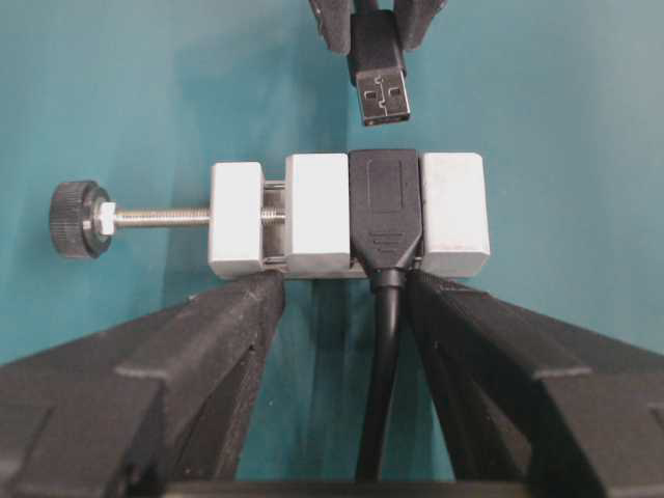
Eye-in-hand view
**Question:** Does the spot at (477, 321) lie beyond 9 inches of the camera?
(A) Yes (B) No
**Answer:** (B)

**Question:** Out of the spot at (108, 175) and the spot at (645, 441), which one is the farther away?
(A) the spot at (108, 175) (B) the spot at (645, 441)
**Answer:** (A)

**Question:** Distance of the spot at (108, 150) from the lens?
(A) 11.7 inches (B) 6.9 inches
**Answer:** (B)

**Question:** I want to know how far the spot at (423, 449) is from the camera.
(A) 2.8 inches (B) 1.3 inches (C) 5.9 inches
**Answer:** (C)

**Question:** how far apart the spot at (444, 259) and the spot at (645, 441)
(A) 1.5 inches (B) 2.9 inches (C) 1.0 inches (D) 2.1 inches
**Answer:** (B)

